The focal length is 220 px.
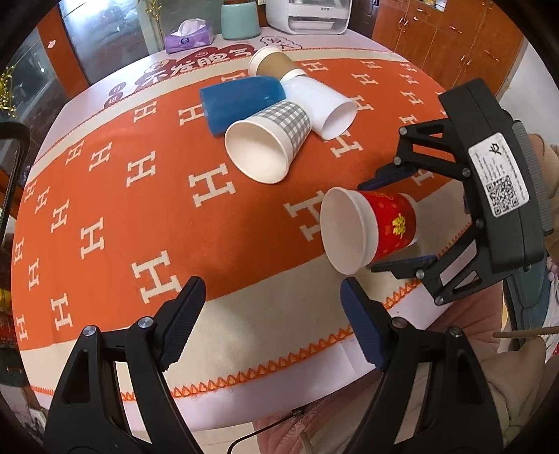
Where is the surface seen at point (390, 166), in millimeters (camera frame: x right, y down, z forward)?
(104, -48, 168)

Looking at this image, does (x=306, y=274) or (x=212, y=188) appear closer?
(x=306, y=274)

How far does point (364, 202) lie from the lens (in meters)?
0.145

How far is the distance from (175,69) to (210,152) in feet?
1.110

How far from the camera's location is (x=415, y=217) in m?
0.158

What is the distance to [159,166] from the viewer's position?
0.242 meters

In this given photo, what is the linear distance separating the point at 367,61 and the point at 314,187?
0.456 m

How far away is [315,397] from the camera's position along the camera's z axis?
0.141m

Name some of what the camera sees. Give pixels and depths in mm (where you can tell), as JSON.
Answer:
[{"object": "orange H-patterned tablecloth", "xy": [116, 209], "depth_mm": 215}, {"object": "tissue box", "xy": [189, 36]}]

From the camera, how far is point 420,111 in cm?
31.8

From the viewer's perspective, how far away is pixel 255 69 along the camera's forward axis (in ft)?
0.904

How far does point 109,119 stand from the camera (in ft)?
0.987

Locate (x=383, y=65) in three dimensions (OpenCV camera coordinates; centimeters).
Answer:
(29.1, -41.2, 40.6)

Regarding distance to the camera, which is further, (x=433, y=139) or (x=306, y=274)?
(x=306, y=274)

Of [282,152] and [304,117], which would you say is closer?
[282,152]

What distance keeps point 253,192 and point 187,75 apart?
344 millimetres

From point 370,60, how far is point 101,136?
646 mm

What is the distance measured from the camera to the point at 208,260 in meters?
0.194
